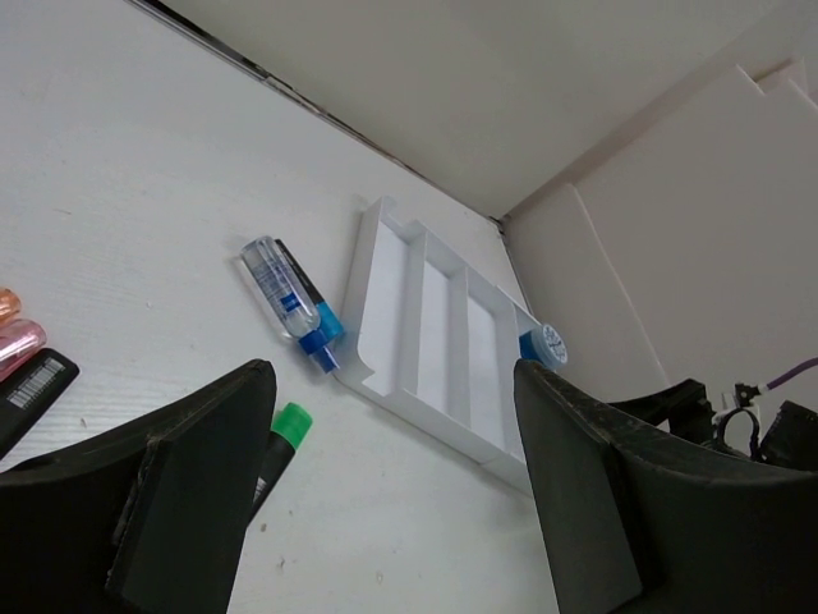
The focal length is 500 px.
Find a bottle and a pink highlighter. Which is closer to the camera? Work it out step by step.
Bottle: at (269, 265), depth ≈ 42.3 cm
Pink highlighter: at (21, 335), depth ≈ 27.4 cm
Depths: 27.4 < 42.3
Closer to the camera: pink highlighter
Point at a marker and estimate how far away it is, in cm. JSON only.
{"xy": [290, 422], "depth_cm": 37.5}
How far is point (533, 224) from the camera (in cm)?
98.9
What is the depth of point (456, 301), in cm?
65.9
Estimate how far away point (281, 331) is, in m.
0.432
